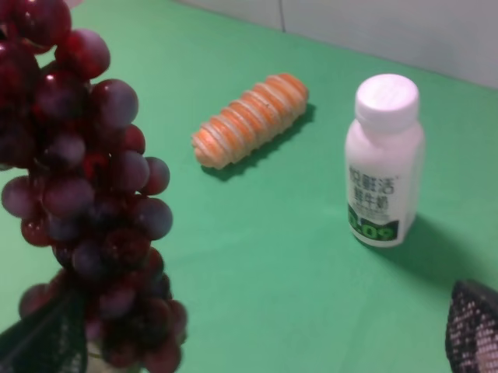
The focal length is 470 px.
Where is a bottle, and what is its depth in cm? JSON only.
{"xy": [386, 137], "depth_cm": 31.1}
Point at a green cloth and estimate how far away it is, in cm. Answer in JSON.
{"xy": [284, 294], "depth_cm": 39.0}
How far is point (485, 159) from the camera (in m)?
0.452
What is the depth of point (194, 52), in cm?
64.4
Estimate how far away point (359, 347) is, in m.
0.353
